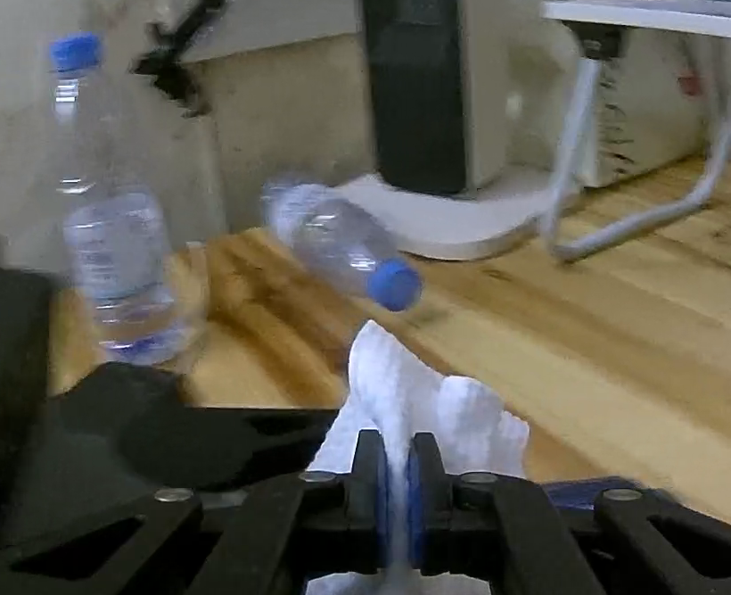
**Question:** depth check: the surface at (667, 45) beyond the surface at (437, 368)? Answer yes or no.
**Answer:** yes

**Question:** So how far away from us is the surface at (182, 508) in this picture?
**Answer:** 8.5 cm

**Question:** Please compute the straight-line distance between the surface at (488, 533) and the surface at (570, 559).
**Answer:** 1.8 cm

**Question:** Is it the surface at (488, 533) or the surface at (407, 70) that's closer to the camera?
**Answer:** the surface at (488, 533)

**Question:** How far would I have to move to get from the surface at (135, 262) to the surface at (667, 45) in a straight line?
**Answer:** 64.6 cm

